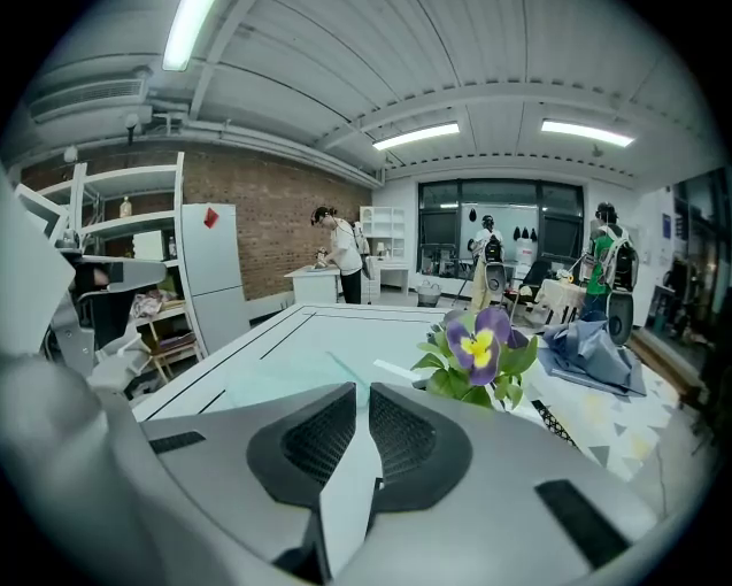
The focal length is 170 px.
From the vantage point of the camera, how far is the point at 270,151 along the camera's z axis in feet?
6.029

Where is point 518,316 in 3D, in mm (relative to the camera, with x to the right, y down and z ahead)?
(2568, 376, 2351)

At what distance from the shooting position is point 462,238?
337.8 centimetres

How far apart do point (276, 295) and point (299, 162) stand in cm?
223.2

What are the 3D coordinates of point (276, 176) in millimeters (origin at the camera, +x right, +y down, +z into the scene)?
(-1329, -1763, 2142)

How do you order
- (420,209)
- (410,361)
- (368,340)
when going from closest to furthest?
(410,361), (368,340), (420,209)

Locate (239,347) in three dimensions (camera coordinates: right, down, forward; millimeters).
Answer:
(-288, 123, 330)

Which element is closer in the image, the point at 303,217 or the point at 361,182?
the point at 303,217

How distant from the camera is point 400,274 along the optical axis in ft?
12.941

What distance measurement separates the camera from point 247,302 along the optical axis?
7.050 feet

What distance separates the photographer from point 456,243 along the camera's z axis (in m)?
3.434

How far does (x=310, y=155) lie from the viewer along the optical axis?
7.191 ft

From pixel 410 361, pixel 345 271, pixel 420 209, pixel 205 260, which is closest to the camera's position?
pixel 410 361

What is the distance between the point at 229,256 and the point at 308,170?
2.108 m

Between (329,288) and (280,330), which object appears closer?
(280,330)

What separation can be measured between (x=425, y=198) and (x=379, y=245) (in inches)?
62.55

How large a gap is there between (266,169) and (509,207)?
14.260ft

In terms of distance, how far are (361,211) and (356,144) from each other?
129.2 cm

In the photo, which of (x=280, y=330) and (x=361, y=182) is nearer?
(x=280, y=330)

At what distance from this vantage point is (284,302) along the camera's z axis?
2619 mm

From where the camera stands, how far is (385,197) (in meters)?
3.806

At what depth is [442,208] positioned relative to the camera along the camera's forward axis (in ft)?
11.277

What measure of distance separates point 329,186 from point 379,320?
3319 mm
